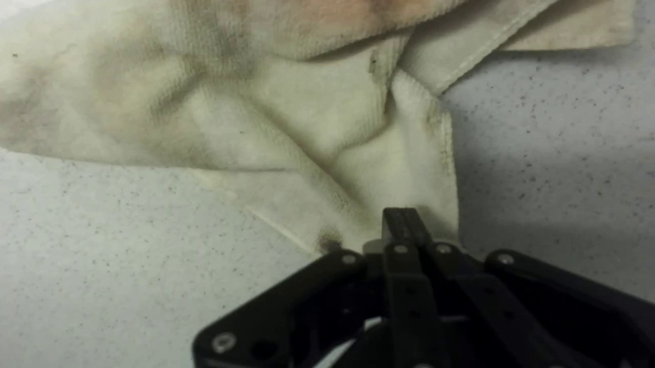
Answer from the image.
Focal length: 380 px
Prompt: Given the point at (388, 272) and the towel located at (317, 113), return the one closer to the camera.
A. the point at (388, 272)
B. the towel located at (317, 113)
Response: A.

